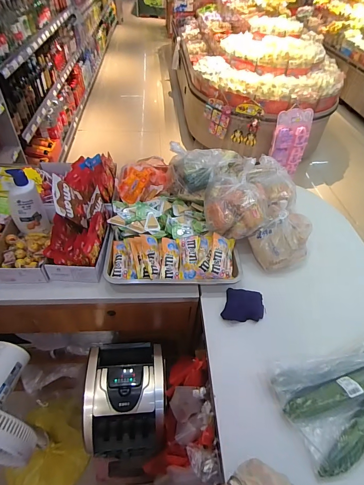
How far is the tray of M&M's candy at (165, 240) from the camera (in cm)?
90.0
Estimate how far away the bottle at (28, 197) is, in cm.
84.9
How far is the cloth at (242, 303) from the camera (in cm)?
79.0
